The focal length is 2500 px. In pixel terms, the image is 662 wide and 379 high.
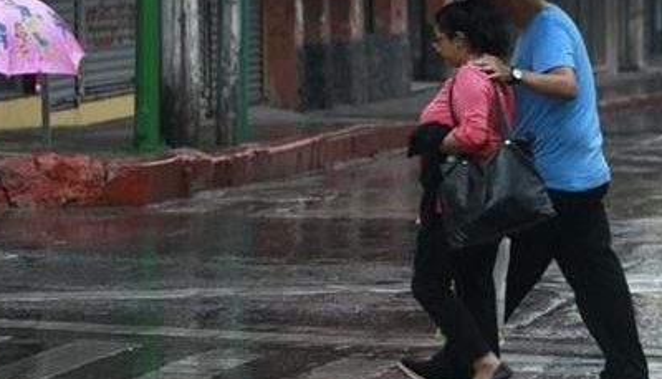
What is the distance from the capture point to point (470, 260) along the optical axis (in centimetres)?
952

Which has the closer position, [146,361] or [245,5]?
[146,361]

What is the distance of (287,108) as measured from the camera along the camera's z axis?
27279 mm

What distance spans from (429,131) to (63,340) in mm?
2850

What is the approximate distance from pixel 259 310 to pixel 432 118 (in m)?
3.35

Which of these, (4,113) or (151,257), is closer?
(151,257)

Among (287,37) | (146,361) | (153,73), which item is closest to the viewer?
(146,361)

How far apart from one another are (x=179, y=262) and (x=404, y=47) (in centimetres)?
1643

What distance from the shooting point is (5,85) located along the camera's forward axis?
22.6 m

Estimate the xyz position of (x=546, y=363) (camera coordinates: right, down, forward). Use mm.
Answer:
(926, 745, 10771)

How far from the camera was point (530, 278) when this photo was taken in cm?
1005

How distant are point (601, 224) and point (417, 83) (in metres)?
23.2

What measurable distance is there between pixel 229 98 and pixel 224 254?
18.4ft

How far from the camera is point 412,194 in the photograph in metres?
19.2

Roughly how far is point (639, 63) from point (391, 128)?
1787 cm

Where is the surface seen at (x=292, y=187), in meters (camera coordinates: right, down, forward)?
(-0.31, -0.01, 19.77)

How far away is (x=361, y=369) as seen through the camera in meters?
10.6

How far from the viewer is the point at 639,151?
78.2 ft

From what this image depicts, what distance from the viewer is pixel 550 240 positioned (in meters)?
9.75

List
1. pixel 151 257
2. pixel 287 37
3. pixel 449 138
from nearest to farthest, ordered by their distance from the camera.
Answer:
pixel 449 138, pixel 151 257, pixel 287 37

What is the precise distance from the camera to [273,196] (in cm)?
1896

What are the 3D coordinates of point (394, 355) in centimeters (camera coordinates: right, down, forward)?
(28, 73, 1109)

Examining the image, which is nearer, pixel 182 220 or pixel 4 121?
pixel 182 220
